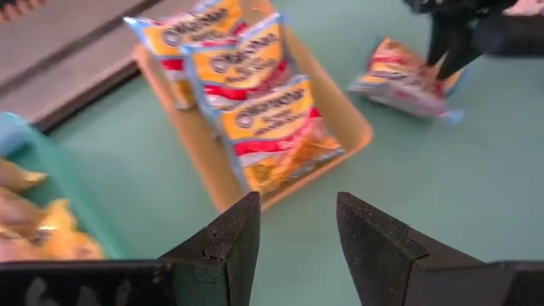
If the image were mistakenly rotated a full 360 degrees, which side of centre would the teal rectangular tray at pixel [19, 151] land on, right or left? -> Left
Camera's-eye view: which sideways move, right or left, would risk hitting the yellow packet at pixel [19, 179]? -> Left
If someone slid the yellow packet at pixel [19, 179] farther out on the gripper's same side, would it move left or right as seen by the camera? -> Left
